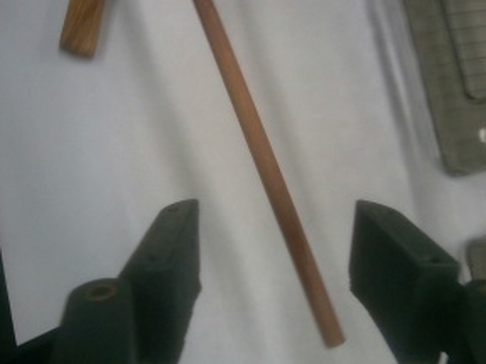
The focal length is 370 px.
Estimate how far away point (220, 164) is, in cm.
19.6
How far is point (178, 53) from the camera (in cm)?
19.9
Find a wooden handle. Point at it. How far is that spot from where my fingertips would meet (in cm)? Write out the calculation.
Where the fingertips would meet: at (271, 223), depth ≈ 11.2 cm
Wooden handle: at (78, 41), depth ≈ 18.0 cm
Forward = object depth - fingertip depth = 18.0 - 11.2 = 6.8 cm
Right of the fingertips ≈ -9.0 cm
Down from the fingertips ≈ -8.6 cm
Total distance = √(forward² + right² + down²) = √(6.8² + (-9.0)² + (-8.6)²) = 14.2 cm
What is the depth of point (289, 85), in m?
0.208
